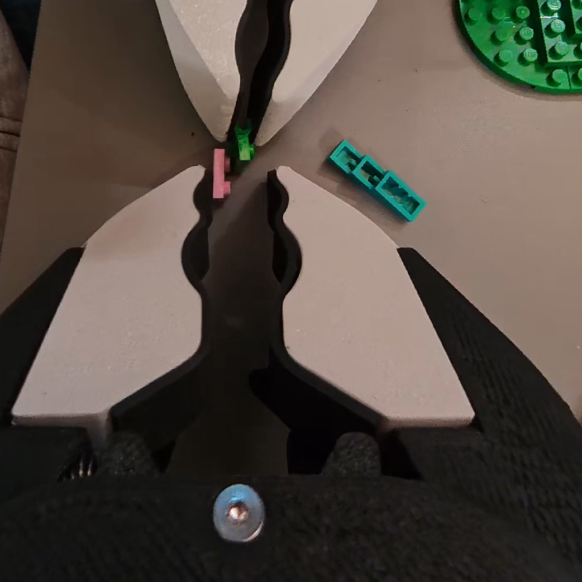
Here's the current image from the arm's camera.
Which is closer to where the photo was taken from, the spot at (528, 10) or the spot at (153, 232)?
The spot at (153, 232)
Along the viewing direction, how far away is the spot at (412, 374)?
76 mm
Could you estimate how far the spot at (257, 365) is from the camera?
143 mm
